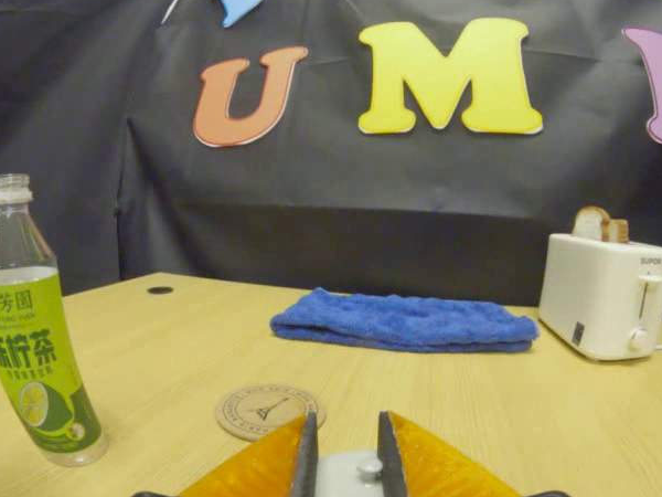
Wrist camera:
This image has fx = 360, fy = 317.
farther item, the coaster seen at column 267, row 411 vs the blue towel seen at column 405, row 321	The blue towel.
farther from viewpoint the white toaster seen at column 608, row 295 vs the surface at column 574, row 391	The white toaster seen at column 608, row 295.
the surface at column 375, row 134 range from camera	0.648 m.
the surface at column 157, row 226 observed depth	0.870 m.
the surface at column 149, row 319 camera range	0.501 m.
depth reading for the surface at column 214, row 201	0.789 m.
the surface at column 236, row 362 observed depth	0.369 m.
